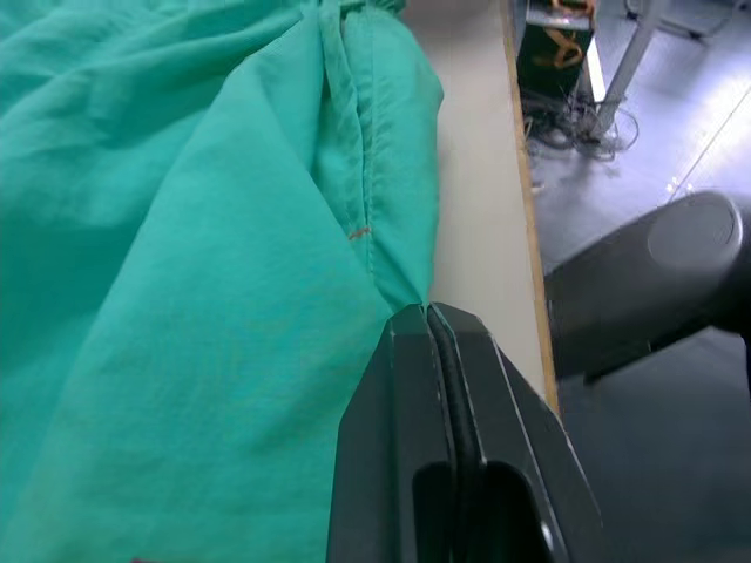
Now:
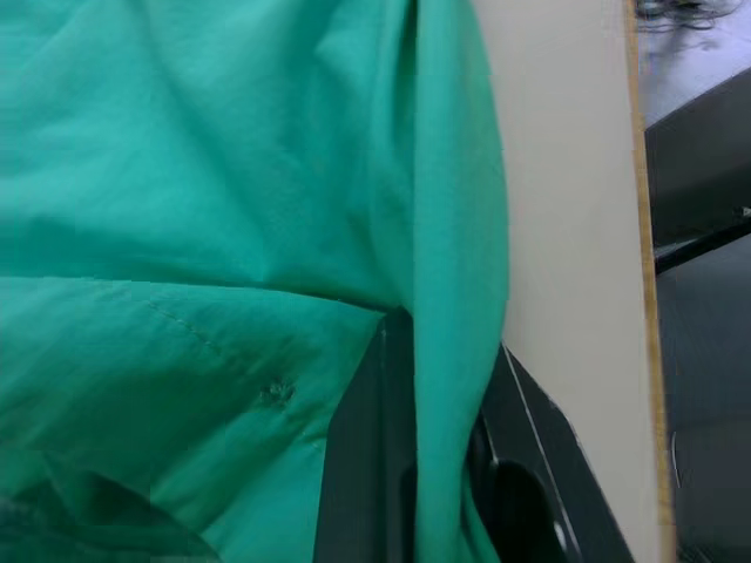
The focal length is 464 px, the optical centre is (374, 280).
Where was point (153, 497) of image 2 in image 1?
out of view
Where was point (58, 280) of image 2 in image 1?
out of view
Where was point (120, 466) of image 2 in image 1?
out of view
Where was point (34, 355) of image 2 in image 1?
out of view
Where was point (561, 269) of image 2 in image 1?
hidden
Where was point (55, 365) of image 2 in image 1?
out of view
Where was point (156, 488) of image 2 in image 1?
out of view
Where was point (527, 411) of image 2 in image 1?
on the gripper
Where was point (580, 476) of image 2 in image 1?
on the gripper
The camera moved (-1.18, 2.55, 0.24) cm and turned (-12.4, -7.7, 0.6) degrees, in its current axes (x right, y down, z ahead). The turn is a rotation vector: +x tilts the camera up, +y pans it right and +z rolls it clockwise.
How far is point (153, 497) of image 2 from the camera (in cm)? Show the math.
Same point in image 1: out of view, so can't triangulate
Estimated depth ≈ 7.9 cm
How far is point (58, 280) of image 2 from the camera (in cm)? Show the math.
Same point in image 1: out of view, so can't triangulate
Estimated depth ≈ 7.9 cm
